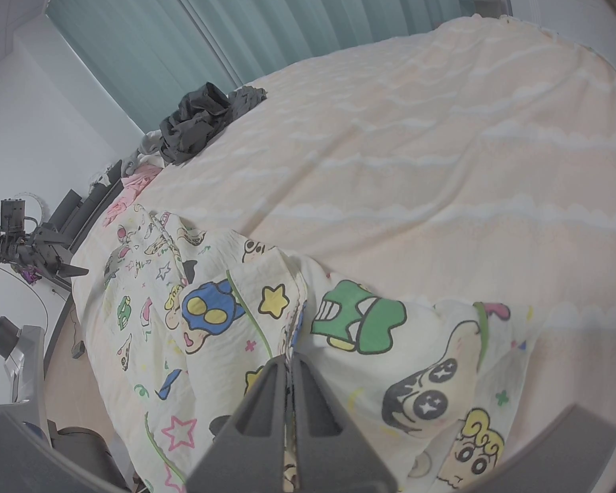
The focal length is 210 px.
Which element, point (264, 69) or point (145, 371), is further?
point (264, 69)

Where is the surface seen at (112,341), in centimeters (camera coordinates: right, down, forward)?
(-25.7, 12.8, 18.4)

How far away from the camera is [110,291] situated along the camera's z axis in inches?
9.21

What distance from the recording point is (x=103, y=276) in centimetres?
33.1

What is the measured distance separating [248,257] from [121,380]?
23.0 cm

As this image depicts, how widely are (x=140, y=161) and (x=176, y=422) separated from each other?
0.820 m

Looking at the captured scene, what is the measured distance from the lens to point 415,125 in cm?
20.9

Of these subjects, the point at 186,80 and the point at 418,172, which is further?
the point at 186,80

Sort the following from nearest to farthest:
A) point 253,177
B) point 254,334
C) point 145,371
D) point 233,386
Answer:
point 233,386, point 254,334, point 145,371, point 253,177

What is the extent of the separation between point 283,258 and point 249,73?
1.756 m

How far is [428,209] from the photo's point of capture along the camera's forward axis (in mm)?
145

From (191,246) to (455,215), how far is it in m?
0.247

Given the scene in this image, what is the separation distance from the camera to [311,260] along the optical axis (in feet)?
0.478

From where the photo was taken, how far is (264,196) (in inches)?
9.39

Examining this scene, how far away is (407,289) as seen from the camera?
124 mm

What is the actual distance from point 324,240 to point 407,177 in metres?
0.095

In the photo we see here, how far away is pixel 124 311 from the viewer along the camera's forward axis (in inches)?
7.88

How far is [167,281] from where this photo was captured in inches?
6.97

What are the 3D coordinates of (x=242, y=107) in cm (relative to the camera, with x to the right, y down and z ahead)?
(-19.4, -43.6, 55.1)

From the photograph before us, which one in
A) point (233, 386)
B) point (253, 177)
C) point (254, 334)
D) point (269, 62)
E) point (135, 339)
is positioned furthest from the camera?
point (269, 62)

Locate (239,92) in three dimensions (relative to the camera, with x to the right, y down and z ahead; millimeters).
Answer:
(-207, -496, 545)

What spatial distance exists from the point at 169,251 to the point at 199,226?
0.186ft

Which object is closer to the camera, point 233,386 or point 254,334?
point 233,386
